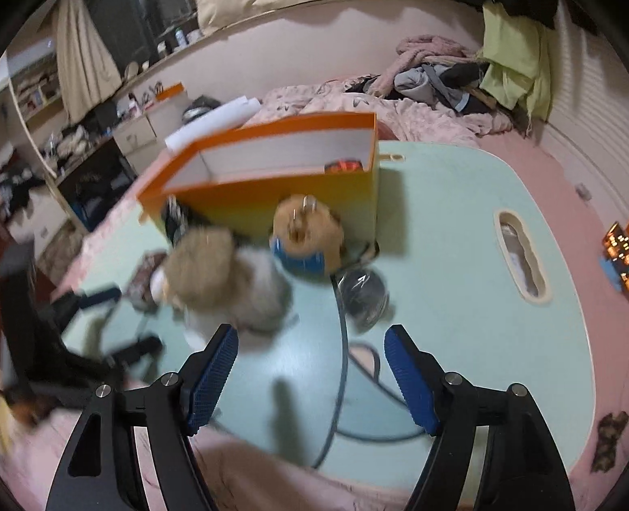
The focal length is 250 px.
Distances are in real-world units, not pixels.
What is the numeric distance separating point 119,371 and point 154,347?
37 millimetres

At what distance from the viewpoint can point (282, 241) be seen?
0.16 metres

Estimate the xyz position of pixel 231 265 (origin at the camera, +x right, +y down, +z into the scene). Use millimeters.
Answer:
(-50, 6, 143)

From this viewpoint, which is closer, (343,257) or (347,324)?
(347,324)

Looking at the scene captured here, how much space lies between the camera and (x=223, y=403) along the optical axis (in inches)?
5.04

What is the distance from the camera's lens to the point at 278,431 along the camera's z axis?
11.3 centimetres

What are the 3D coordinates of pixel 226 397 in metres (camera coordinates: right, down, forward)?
(-0.055, 0.089, 0.130)

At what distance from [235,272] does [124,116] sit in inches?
77.41

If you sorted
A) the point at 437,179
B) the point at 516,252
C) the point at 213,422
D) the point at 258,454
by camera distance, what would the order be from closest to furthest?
the point at 258,454 → the point at 213,422 → the point at 516,252 → the point at 437,179

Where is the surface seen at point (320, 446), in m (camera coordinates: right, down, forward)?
(0.004, 0.101, 0.104)

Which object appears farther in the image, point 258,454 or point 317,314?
point 317,314

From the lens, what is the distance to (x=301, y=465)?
9.8cm

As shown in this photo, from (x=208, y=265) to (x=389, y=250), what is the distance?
12.8 cm

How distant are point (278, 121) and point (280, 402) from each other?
263 millimetres

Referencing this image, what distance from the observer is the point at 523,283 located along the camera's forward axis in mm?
138

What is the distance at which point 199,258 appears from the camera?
5.44 inches

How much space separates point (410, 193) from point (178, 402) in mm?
239

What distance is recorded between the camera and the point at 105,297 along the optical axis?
0.19m

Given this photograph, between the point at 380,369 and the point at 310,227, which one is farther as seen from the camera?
the point at 310,227

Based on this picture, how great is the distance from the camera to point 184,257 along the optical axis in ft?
0.45

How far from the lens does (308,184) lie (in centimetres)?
15.3

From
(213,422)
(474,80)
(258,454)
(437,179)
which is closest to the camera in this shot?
(258,454)

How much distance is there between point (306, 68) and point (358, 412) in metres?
1.47
